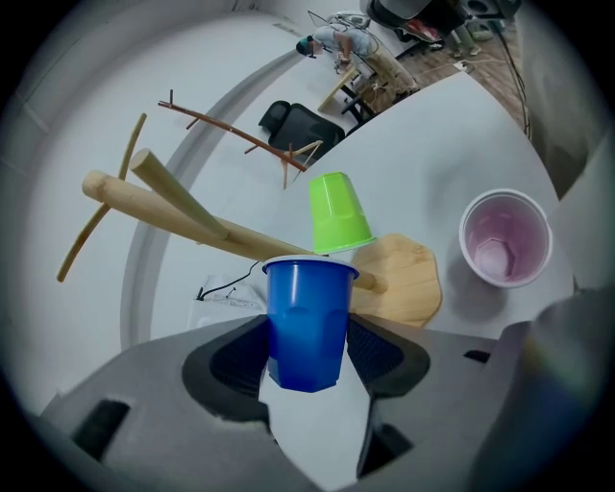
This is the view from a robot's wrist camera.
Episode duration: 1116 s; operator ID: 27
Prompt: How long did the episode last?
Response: The episode lasted 1116 s.

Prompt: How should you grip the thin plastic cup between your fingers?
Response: Hold it with a light, even squeeze so its thin wall doesn't buckle.

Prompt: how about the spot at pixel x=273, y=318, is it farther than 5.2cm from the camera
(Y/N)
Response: Y

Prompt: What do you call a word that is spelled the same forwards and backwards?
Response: A word that reads the same in both directions is called a palindrome.

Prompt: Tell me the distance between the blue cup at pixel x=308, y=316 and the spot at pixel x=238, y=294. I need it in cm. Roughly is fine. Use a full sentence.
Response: The real-world distance between the blue cup at pixel x=308, y=316 and the spot at pixel x=238, y=294 is approximately 49cm.

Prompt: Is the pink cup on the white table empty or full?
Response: Empty

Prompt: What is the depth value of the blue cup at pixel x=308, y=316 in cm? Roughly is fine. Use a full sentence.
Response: The z-distance from the camera to the blue cup at pixel x=308, y=316 is 8cm.

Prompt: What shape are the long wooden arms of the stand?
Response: Long, round rods

